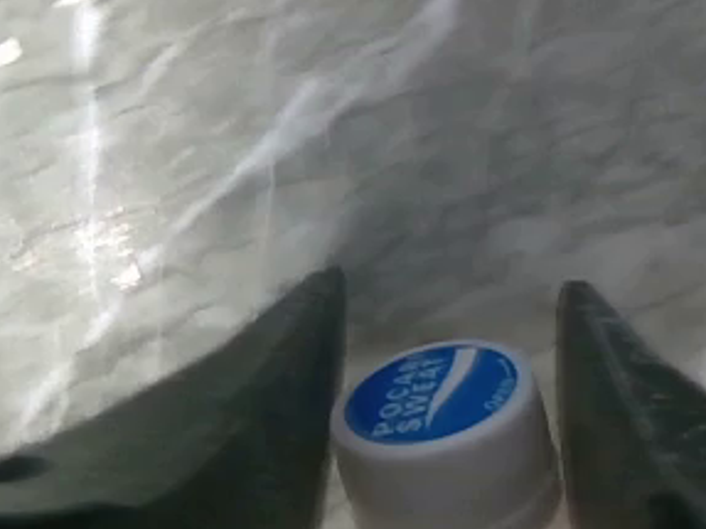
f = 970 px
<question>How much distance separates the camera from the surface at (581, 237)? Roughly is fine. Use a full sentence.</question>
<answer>From the viewpoint of this photo, the surface at (581, 237) is 0.15 meters away.</answer>
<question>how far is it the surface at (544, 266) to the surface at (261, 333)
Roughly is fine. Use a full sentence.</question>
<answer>The vector from the surface at (544, 266) to the surface at (261, 333) has a length of 0.06 meters.</answer>
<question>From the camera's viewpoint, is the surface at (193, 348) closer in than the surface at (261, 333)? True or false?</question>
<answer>false</answer>
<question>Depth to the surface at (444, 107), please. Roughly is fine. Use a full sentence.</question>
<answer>The estimated depth of the surface at (444, 107) from the camera is 0.14 meters.</answer>
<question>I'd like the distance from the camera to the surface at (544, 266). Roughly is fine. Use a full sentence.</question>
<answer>From the lens, the surface at (544, 266) is about 0.15 meters away.</answer>
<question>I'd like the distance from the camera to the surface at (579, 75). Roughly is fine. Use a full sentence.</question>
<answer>The surface at (579, 75) lies at roughly 0.14 meters from the camera.</answer>
